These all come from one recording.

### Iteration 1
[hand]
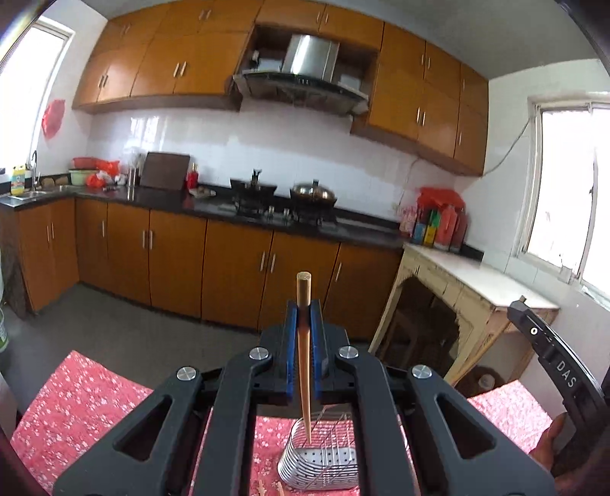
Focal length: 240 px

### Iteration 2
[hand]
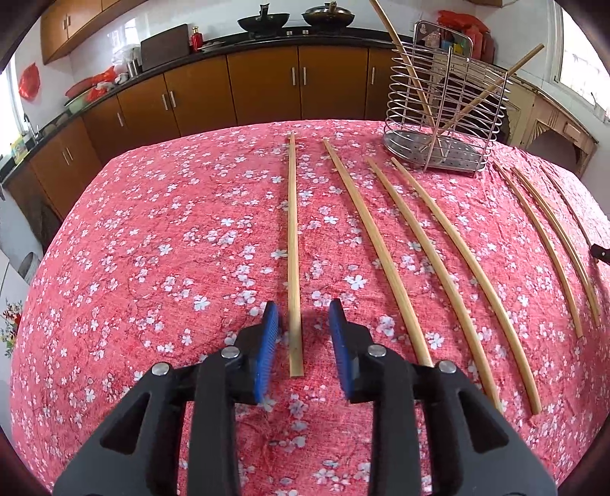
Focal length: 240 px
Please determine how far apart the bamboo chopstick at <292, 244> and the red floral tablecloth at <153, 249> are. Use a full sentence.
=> The bamboo chopstick at <292, 244> and the red floral tablecloth at <153, 249> are 0.11 metres apart.
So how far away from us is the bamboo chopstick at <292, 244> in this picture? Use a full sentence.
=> From where the picture was taken, the bamboo chopstick at <292, 244> is about 0.15 metres away.
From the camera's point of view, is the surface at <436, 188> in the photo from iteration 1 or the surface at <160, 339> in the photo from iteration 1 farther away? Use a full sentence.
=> Of the surface at <160, 339> in the photo from iteration 1 and the surface at <436, 188> in the photo from iteration 1, the camera is farther from the surface at <436, 188> in the photo from iteration 1.
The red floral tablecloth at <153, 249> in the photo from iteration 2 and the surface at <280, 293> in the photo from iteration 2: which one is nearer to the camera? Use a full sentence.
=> Of the red floral tablecloth at <153, 249> in the photo from iteration 2 and the surface at <280, 293> in the photo from iteration 2, the one in front from the camera's view is the surface at <280, 293> in the photo from iteration 2.
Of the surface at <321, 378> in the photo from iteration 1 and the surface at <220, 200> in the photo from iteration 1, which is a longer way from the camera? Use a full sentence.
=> Of the two, the surface at <321, 378> in the photo from iteration 1 and the surface at <220, 200> in the photo from iteration 1, the farther is the surface at <220, 200> in the photo from iteration 1.
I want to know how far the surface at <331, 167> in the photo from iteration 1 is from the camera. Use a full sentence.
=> The image puts the surface at <331, 167> in the photo from iteration 1 at a depth of 1.70 metres.
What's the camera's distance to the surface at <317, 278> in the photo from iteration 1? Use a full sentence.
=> The scene depth at the surface at <317, 278> in the photo from iteration 1 is 1.33 metres.
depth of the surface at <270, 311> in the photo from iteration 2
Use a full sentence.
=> The surface at <270, 311> in the photo from iteration 2 appears at a camera distance of 0.11 metres.
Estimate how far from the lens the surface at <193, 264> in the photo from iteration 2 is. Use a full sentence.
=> Judging by eye, the surface at <193, 264> in the photo from iteration 2 is 0.15 metres from the camera.
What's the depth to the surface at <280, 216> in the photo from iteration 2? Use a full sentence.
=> The camera is separated from the surface at <280, 216> in the photo from iteration 2 by 0.17 metres.
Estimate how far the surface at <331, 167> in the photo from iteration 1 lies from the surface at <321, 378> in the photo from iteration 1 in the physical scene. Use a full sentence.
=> The segment joining the surface at <321, 378> in the photo from iteration 1 and the surface at <331, 167> in the photo from iteration 1 has a length of 1.77 metres.
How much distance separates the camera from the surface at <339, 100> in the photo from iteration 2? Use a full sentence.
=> The surface at <339, 100> in the photo from iteration 2 is at a depth of 1.11 metres.
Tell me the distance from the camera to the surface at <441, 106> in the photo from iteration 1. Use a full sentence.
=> The range from the camera to the surface at <441, 106> in the photo from iteration 1 is 1.27 metres.
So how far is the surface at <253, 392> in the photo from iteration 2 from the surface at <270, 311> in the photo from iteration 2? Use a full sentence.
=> Measured point to point, the surface at <253, 392> in the photo from iteration 2 and the surface at <270, 311> in the photo from iteration 2 are 0.05 metres apart.
